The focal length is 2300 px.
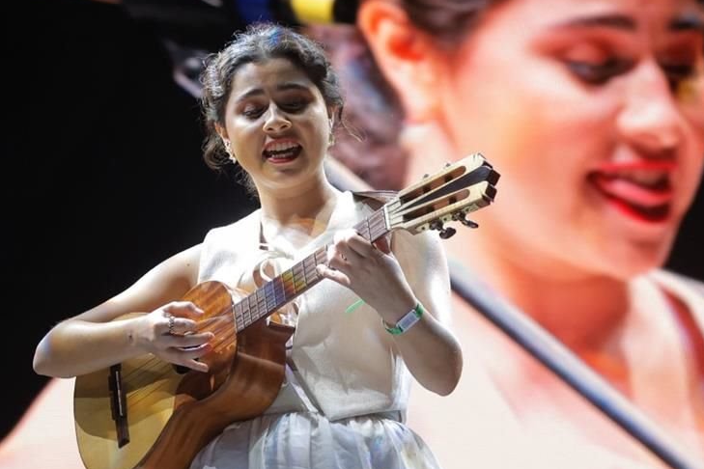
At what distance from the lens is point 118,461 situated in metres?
4.32

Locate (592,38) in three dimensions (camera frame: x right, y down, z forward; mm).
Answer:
(698, -570, 6684)

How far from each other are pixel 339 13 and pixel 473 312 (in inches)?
38.3

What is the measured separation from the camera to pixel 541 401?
6.33m

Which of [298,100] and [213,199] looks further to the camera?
[213,199]

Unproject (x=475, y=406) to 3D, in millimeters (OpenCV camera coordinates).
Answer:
(336, 469, 6264)

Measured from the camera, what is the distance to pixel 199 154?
22.4 feet

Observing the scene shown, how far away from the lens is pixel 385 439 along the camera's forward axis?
3.93m

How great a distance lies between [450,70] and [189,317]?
2719 mm

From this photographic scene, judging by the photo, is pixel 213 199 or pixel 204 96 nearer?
pixel 204 96

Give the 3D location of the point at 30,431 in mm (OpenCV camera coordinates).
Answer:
(-880, 540, 6292)

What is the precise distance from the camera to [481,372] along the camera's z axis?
6377 millimetres

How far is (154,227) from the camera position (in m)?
6.70

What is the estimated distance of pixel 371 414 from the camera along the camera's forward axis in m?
3.99

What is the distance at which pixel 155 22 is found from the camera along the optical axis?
6810 millimetres

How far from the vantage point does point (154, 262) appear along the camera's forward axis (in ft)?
21.9

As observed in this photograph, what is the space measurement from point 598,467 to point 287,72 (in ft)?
7.35

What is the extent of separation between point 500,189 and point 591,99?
0.37 metres

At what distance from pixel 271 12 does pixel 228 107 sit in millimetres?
2380

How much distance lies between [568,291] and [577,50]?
71 centimetres
